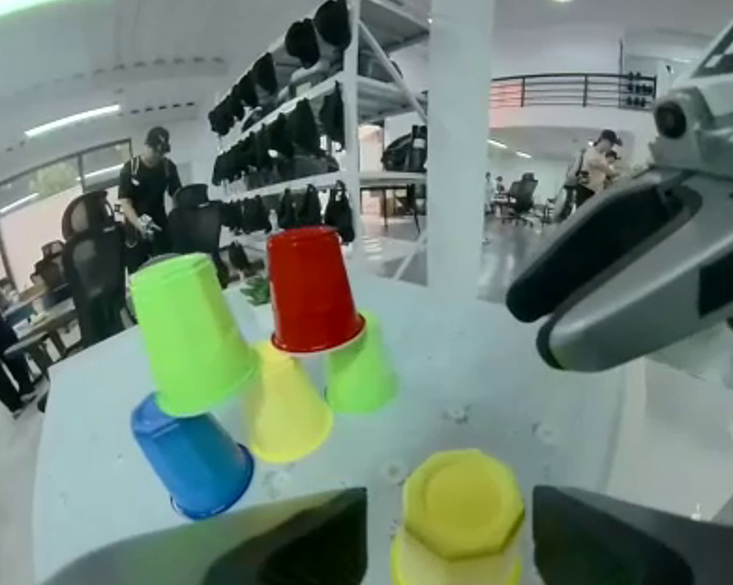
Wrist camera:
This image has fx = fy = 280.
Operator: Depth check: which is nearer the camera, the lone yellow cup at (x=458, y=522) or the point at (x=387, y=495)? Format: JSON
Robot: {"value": "lone yellow cup at (x=458, y=522)"}
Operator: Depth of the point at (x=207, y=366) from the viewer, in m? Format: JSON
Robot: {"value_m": 0.155}
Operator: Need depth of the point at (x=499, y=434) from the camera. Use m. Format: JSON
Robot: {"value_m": 0.188}
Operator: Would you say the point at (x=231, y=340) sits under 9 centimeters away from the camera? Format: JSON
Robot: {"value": false}
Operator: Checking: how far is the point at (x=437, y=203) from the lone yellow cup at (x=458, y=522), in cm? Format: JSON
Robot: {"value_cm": 151.1}
